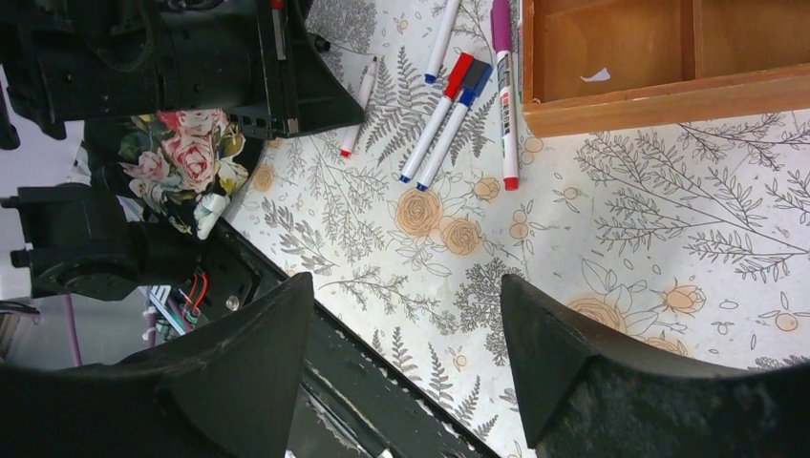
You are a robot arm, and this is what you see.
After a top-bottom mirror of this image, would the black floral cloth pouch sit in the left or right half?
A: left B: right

A

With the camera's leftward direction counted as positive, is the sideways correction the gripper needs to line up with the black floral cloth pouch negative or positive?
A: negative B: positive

B

